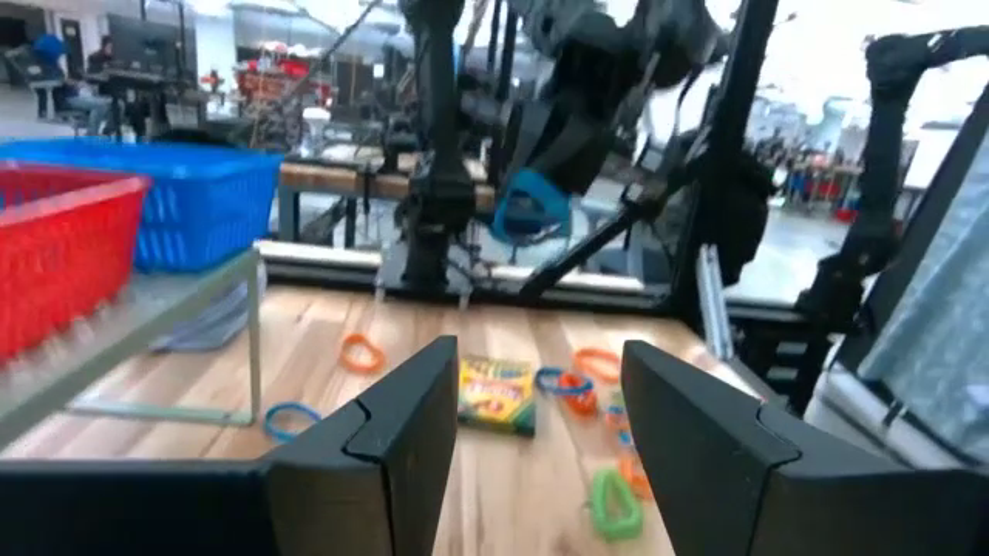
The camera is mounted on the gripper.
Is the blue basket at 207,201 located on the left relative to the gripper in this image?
yes
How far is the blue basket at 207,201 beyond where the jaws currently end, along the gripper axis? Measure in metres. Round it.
0.18
